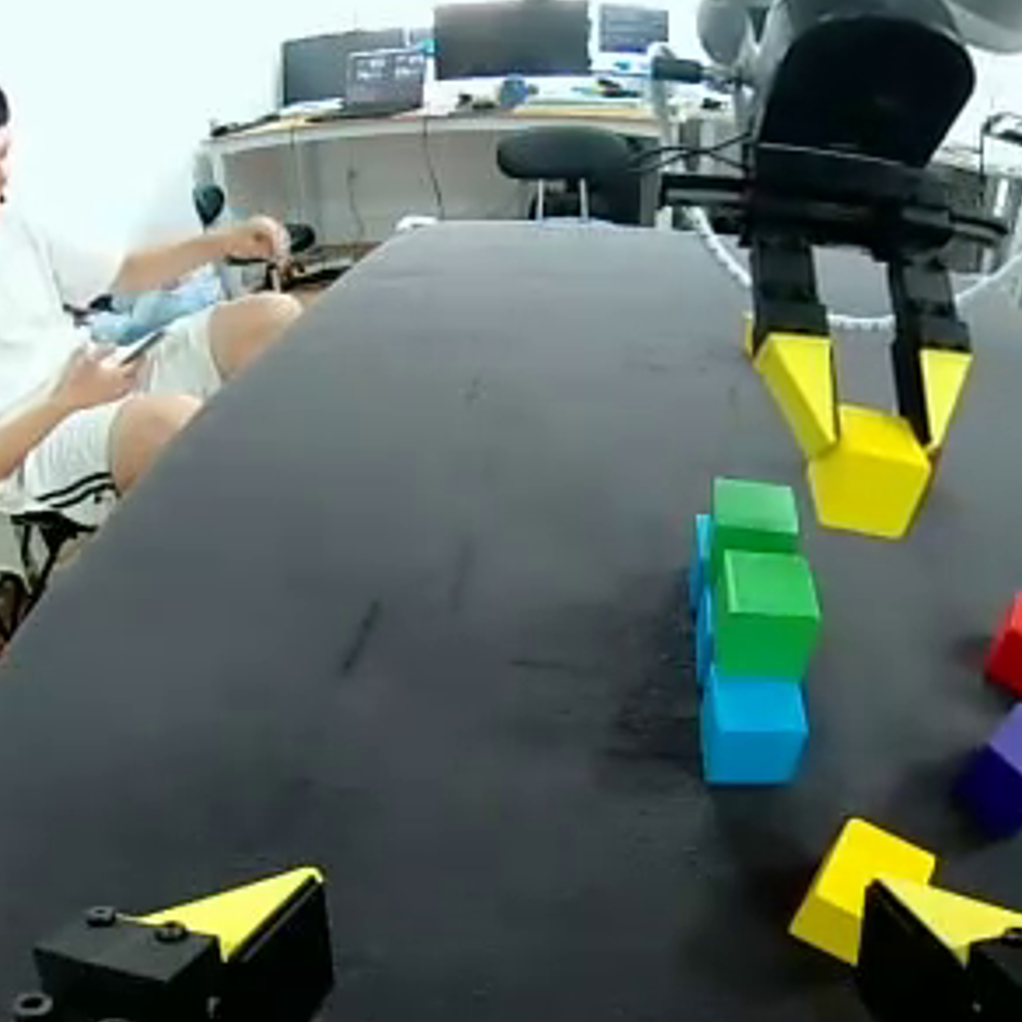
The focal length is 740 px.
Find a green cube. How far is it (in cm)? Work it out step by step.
Location: (761, 596)
Edges: (766, 554), (766, 677)
Size in pixels = 677 - 554 = 123 px
True size: about 4.1 cm
Distance = focal length * true size / size in pixels = 740 * 4.1 / 123 = 24.7 cm
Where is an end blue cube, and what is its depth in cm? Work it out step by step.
Location: (754, 719)
Edges: (701, 728), (806, 728)
Size in pixels = 806 - 701 = 105 px
True size: about 3.4 cm
Distance = focal length * true size / size in pixels = 740 * 3.4 / 105 = 24.0 cm
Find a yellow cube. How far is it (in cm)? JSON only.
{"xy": [873, 477], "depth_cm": 21.9}
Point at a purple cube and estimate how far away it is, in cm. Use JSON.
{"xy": [1020, 771], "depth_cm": 21.6}
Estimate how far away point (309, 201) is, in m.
2.65
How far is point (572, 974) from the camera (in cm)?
19.9
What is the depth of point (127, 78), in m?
1.60
